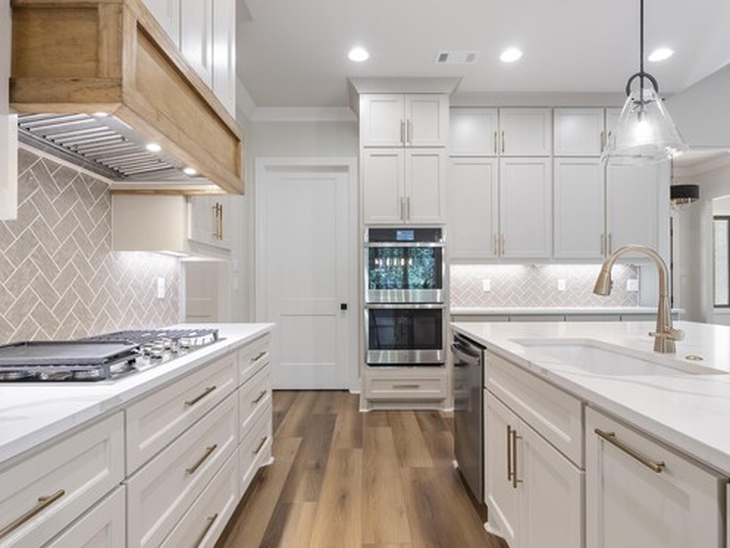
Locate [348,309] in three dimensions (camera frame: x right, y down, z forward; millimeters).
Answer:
(-165, 367, 4325)

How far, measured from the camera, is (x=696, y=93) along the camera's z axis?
409 cm

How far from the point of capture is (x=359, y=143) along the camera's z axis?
396 centimetres

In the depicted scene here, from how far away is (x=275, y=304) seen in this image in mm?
4333

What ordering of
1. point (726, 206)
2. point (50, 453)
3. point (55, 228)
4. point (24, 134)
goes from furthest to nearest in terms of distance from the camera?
point (726, 206) → point (55, 228) → point (24, 134) → point (50, 453)

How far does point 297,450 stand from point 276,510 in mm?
748

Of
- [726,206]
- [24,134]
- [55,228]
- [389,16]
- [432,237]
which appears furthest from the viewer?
[726,206]

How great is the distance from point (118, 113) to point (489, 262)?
3.48m

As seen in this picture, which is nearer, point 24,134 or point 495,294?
point 24,134

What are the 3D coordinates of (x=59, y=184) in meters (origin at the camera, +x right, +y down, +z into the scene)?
(-1.20, -0.35, 1.66)

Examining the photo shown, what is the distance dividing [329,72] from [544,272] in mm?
2790

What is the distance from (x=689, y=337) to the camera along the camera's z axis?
5.73ft

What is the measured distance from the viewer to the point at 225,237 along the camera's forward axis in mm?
2911

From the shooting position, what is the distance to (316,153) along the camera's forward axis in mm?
4328

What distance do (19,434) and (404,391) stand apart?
3.21 m

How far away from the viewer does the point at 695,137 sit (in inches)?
161

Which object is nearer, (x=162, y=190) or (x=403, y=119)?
(x=162, y=190)

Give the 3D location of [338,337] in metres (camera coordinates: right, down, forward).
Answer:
(-0.27, 0.66, 4.34)

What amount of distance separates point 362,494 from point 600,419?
1603mm

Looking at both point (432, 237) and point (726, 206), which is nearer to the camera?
point (432, 237)

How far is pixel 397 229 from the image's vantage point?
12.2 feet

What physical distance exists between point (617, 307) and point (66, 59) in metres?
4.56

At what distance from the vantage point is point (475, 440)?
2.08 meters
